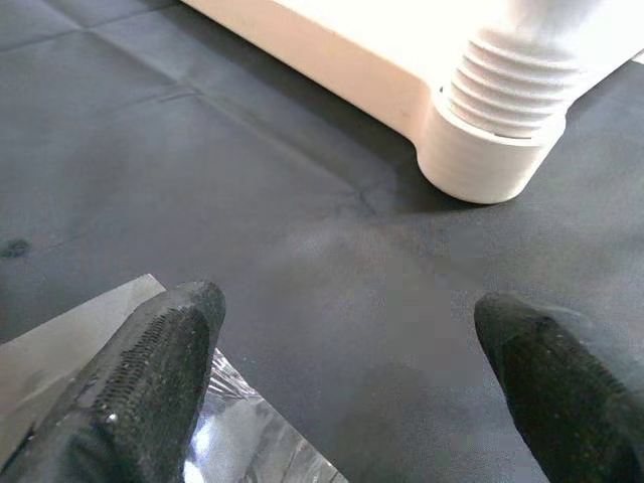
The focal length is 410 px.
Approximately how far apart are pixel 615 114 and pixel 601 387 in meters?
0.278

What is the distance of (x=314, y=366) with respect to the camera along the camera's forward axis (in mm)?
137

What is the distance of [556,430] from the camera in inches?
2.80

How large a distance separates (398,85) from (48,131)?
178 mm

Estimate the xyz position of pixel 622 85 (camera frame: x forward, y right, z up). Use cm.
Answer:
(30.2, 22.0, 11.6)

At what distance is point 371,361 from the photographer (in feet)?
0.462

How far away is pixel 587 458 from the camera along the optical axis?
64 mm

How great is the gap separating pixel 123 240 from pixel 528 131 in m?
0.165

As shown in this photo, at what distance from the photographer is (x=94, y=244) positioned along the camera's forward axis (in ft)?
0.530

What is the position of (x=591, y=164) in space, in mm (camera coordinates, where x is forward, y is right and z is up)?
(230, 149, 43)

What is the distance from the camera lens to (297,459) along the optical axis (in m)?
0.118

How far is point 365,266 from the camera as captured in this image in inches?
6.66

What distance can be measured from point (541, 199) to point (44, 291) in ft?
0.721

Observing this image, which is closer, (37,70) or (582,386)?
(582,386)

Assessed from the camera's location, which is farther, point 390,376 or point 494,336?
point 390,376

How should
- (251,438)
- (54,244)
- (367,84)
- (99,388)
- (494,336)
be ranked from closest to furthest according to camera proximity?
1. (99,388)
2. (494,336)
3. (251,438)
4. (54,244)
5. (367,84)

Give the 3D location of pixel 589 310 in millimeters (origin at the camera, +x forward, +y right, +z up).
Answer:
(162, 105, -27)

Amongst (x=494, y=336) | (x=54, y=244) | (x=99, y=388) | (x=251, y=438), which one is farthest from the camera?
(x=54, y=244)

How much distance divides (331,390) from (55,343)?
3.57 inches

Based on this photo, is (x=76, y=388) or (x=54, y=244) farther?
(x=54, y=244)

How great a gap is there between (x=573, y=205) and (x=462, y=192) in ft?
0.205

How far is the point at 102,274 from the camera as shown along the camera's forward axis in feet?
0.503

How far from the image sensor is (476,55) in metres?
0.143
